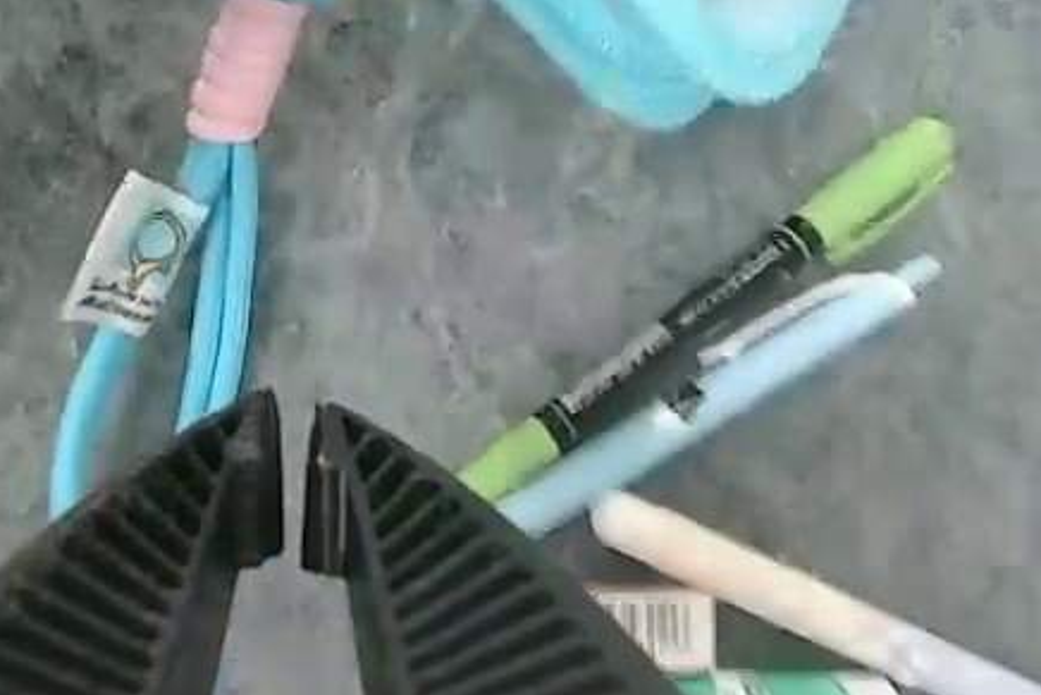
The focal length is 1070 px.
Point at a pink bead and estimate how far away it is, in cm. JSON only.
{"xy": [244, 56], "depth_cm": 21.5}
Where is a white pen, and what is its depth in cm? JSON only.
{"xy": [829, 617], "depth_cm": 23.8}
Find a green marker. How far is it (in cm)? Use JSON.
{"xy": [712, 314], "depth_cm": 23.7}
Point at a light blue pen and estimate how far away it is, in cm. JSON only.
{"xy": [722, 380], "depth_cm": 23.7}
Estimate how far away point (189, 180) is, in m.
0.225
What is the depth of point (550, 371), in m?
0.239
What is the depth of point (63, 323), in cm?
22.4
